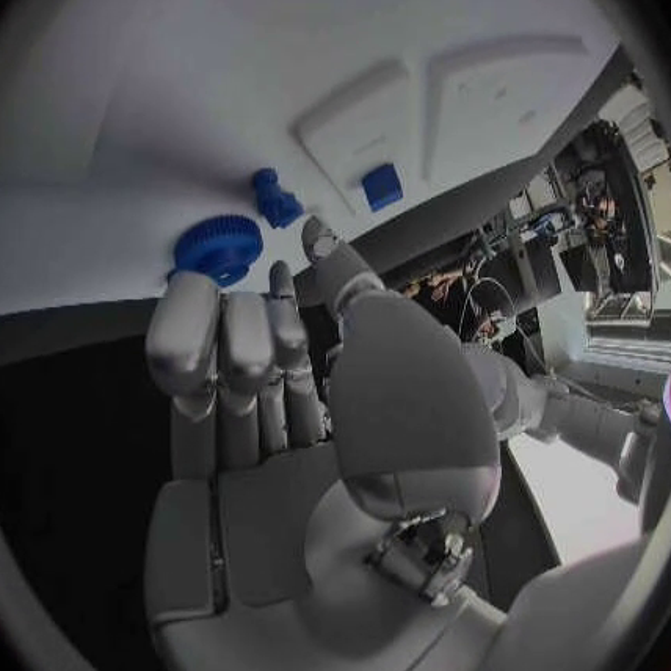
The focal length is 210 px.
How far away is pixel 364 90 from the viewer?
0.060 metres

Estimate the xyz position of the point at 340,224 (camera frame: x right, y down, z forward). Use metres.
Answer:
(0.006, -0.081, 0.183)

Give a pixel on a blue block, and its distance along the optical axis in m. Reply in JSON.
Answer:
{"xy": [381, 185], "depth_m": 0.109}

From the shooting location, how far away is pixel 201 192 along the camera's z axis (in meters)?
0.077

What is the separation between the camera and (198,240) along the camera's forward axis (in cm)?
9.6

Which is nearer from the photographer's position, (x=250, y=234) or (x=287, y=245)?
(x=250, y=234)

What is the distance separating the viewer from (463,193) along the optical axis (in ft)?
0.719

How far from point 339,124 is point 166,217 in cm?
8.8

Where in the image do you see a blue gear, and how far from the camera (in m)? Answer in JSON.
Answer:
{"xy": [217, 246], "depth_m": 0.106}

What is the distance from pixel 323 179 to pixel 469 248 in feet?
4.181

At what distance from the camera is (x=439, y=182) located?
0.165m

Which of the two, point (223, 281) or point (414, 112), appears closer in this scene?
point (414, 112)

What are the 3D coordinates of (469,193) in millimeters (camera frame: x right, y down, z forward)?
(182, -149, 226)

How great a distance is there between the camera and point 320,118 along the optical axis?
0.067 meters

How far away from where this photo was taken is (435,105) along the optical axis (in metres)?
0.074

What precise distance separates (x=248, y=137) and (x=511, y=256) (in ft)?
4.310

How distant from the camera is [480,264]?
3.226 ft

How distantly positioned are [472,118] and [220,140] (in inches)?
5.34

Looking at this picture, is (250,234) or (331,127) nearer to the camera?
(331,127)
